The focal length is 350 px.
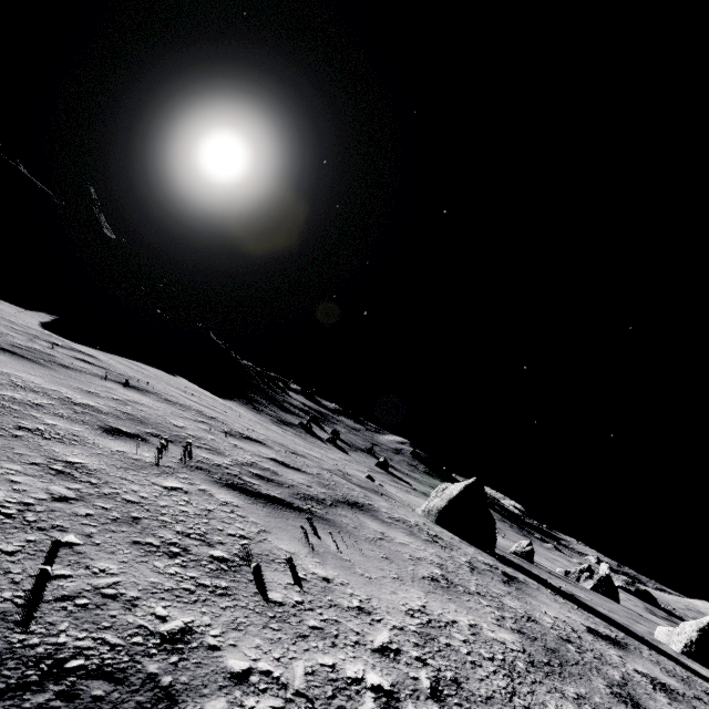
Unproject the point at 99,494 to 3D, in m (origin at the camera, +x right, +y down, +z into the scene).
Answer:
(-1.32, 0.72, 1.83)

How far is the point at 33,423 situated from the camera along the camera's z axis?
94.0 inches

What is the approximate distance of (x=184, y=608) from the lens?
50.9 inches

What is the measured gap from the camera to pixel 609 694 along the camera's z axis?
2.26 metres

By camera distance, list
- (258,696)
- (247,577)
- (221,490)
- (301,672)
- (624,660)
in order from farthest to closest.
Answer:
(624,660)
(221,490)
(247,577)
(301,672)
(258,696)

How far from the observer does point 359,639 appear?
156 cm

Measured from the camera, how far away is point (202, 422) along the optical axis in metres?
5.26

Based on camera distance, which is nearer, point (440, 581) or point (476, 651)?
point (476, 651)

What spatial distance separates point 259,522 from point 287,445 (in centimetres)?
598

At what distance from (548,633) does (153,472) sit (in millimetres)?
3394

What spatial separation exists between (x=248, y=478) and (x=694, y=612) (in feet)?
399

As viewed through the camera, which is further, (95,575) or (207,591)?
(207,591)

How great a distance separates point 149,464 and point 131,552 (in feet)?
4.13

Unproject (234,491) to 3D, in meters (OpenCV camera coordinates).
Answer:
(-0.98, 1.11, 2.88)

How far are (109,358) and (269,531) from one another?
8.63 m

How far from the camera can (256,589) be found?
1.60m

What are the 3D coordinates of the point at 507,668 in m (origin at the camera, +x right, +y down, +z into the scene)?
(0.83, 1.70, 1.92)

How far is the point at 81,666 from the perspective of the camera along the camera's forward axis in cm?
93

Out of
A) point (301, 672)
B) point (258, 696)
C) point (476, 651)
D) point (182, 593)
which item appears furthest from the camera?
point (476, 651)

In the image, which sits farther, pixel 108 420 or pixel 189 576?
pixel 108 420

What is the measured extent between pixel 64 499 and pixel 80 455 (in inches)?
25.3

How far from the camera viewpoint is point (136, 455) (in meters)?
2.68

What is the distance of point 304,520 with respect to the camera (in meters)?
2.95
